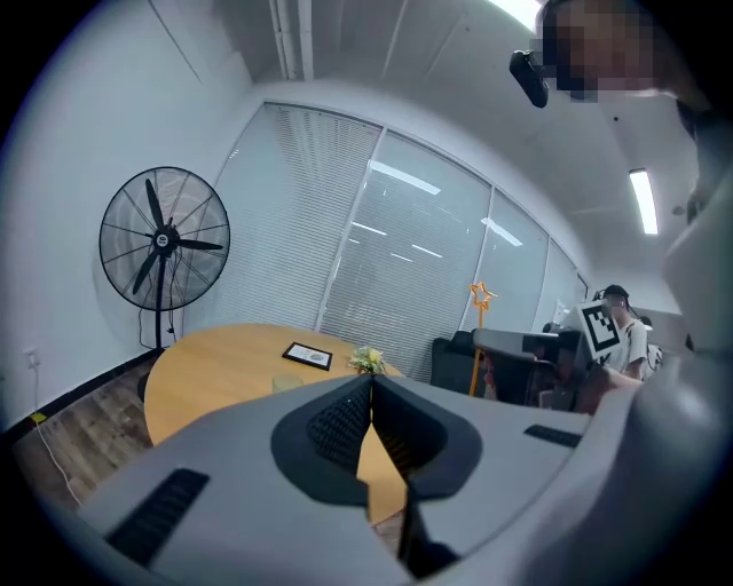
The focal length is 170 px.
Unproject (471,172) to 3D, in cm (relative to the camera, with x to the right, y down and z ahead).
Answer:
(91.2, -105.8, 122.0)

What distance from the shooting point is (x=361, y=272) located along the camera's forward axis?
1.170 metres

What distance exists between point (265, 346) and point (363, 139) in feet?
5.047

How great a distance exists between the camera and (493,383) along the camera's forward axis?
0.187 metres

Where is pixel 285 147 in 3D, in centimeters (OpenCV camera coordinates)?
(-61.5, -108.0, 99.6)

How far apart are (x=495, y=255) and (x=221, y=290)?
221.0 cm

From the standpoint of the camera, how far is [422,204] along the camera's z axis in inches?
46.88

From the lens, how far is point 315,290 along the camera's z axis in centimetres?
113.4

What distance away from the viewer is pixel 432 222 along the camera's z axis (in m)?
1.212

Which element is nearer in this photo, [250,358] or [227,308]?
[250,358]

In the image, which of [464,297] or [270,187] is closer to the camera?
[270,187]

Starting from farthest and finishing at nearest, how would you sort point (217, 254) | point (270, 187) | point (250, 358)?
point (270, 187) > point (217, 254) > point (250, 358)

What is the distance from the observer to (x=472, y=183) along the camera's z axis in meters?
1.241

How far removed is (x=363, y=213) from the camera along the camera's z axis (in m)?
1.139

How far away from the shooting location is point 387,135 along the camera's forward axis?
1.109m

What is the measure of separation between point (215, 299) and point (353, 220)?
1.143 metres

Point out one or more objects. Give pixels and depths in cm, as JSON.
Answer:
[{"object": "cup", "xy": [288, 383], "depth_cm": 36.8}]

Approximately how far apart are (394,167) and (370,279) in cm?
88.1
